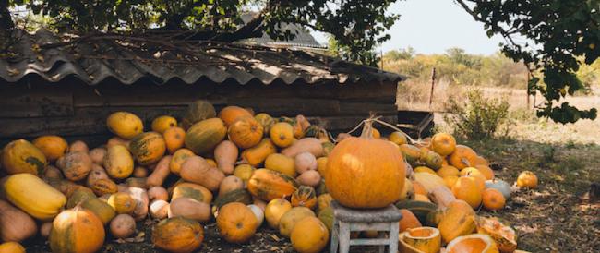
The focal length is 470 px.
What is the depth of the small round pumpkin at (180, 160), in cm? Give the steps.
Endpoints: (190, 150), (170, 171)
Actual size ≈ 33.8 cm
Size in the image = sqrt((190 - 170)^2 + (171 - 150)^2) = 29 px
Depth = focal length * actual size / size in the image = 470 * 33.8 / 29 = 547.8 cm
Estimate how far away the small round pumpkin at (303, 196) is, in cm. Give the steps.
Endpoints: (290, 197), (316, 197)
Actual size ≈ 27.7 cm
Size in the image = 316 - 290 = 26 px
Depth = focal length * actual size / size in the image = 470 * 27.7 / 26 = 500.7 cm
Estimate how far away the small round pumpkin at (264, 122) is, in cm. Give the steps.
Endpoints: (256, 114), (268, 134)
Actual size ≈ 29.4 cm
Size in the image = sqrt((268 - 256)^2 + (134 - 114)^2) = 23 px
Depth = focal length * actual size / size in the image = 470 * 29.4 / 23 = 600.8 cm
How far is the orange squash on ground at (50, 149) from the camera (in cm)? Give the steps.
Endpoints: (39, 136), (58, 158)
Actual size ≈ 33.3 cm
Size in the image = sqrt((58 - 39)^2 + (158 - 136)^2) = 29 px
Depth = focal length * actual size / size in the image = 470 * 33.3 / 29 = 539.7 cm
